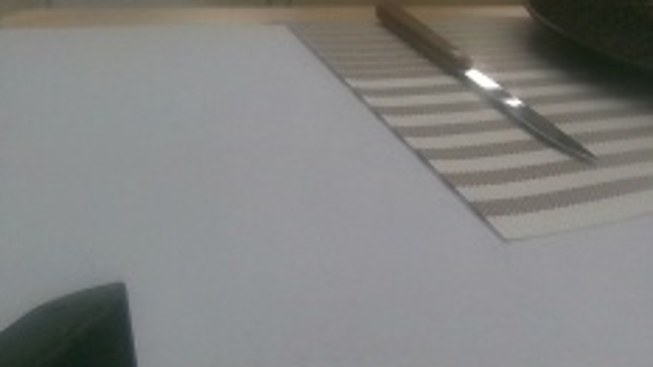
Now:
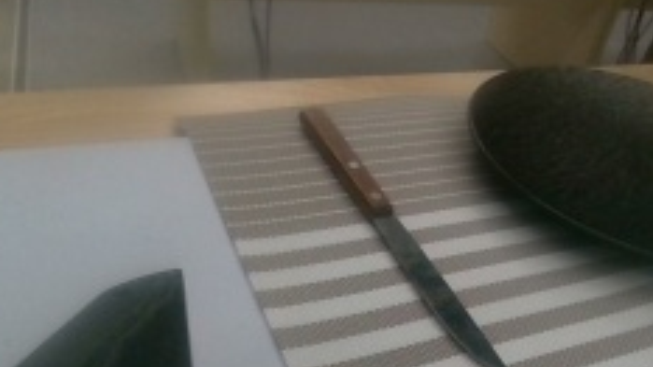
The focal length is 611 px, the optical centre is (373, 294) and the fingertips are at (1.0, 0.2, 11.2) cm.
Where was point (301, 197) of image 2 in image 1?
[390, 59]
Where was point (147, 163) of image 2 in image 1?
[254, 37]
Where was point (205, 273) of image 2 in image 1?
[325, 96]
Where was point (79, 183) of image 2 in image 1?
[203, 46]
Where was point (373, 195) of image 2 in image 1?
[455, 53]
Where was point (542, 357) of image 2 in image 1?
[618, 153]
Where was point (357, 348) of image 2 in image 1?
[465, 141]
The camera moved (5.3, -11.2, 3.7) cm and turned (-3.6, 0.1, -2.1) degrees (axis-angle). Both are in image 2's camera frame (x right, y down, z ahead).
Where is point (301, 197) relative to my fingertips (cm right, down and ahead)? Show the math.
In image 1: (390, 59)
Lens distortion: small
Without the rotation = (390, 59) rotated by (3.6, -0.1, 2.1) degrees = (399, 15)
Shift in y = 15 - 197 = -182 px
Pixels from centre = 15 - 294 = -279 px
Depth = (focal length · move down - pixels from centre · move ahead) / shift = (611 · (-11.2) - (-279) · 3.7) / (-182) = (-6843.2 - (-1032.3)) / (-182) = -5810.9 / (-182) = 31.9 cm
Right of the camera = (x - centre x) · depth / focal length = (301 - 373) · 31.9 / 611 = -3.8 cm
Down from the camera = (y - centre y) · depth / focal length = (197 - 294) · 31.9 / 611 = -5.1 cm
From the fingertips = (right, down, depth) - fingertips = (-3.8, -5.1, 31.9) - (1.0, 0.2, 11.2) = (-4.8, -5.3, 20.7) cm
Would closing now pinch that exact spot? no
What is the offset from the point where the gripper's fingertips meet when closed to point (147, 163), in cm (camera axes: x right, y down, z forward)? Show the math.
In image 1: (254, 37)
Lens distortion: small
Without the rotation = (254, 37) rotated by (3.6, -0.1, 2.1) degrees = (260, -14)
Shift in y = -14 - 163 = -177 px
Pixels from centre = -14 - 294 = -308 px
Depth = (focal length · move down - pixels from centre · move ahead) / shift = (611 · (-11.2) - (-308) · 3.7) / (-177) = (-6843.2 - (-1139.6)) / (-177) = -5703.6 / (-177) = 32.2 cm
Right of the camera = (x - centre x) · depth / focal length = (147 - 373) · 32.2 / 611 = -11.9 cm
Down from the camera = (y - centre y) · depth / focal length = (163 - 294) · 32.2 / 611 = -6.9 cm
From the fingertips = (right, down, depth) - fingertips = (-11.9, -6.9, 32.2) - (1.0, 0.2, 11.2) = (-12.9, -7.1, 21.0) cm
Would closing now pinch that exact spot? no
